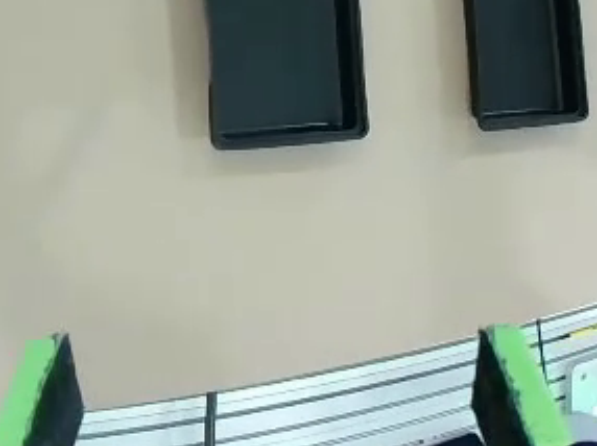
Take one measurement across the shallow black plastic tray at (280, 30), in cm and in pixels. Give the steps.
True span ≈ 12.9 cm
Endpoints: (209, 35), (359, 26)
Apparent span = √((359 − 209)² + (35 − 26)²) = 150 px
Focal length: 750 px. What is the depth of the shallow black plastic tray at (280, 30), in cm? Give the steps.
Depth = focal length × true span ÷ apparent span = 750 × 12.9 ÷ 150 = 64.5 cm
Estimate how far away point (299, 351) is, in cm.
65.0
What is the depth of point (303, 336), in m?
0.65
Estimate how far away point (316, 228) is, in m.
0.66
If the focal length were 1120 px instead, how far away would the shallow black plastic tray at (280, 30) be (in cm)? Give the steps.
Depth = focal length × true span ÷ apparent span = 1120 × 12.9 ÷ 150 = 96.3 cm
